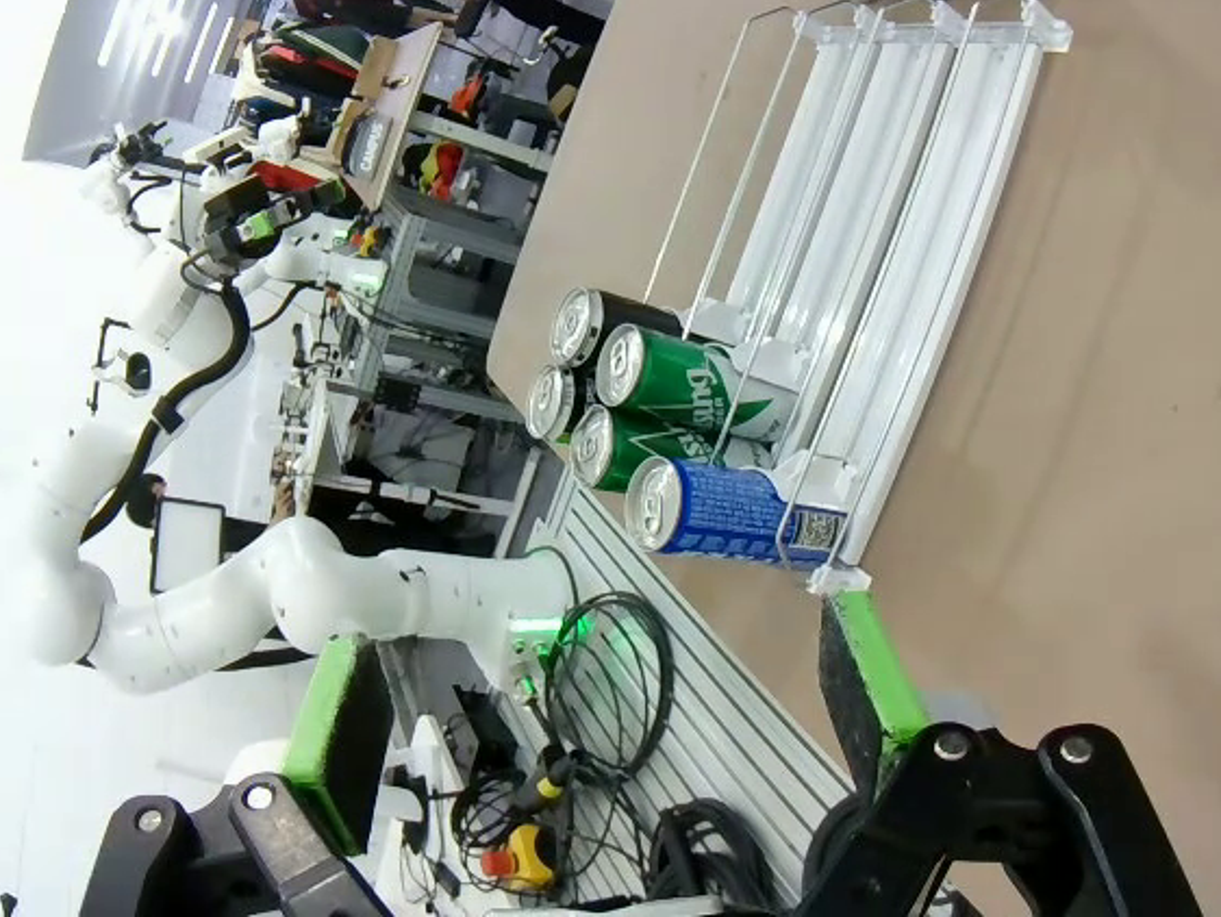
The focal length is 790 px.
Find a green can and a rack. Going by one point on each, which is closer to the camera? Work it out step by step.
Green can: pixel (672, 379), depth ≈ 47.2 cm
Rack: pixel (837, 309), depth ≈ 52.4 cm
Compare the depths: 47.2 < 52.4
Answer: green can
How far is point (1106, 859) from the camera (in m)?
0.07
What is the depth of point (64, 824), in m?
1.40
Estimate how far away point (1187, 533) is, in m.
0.31
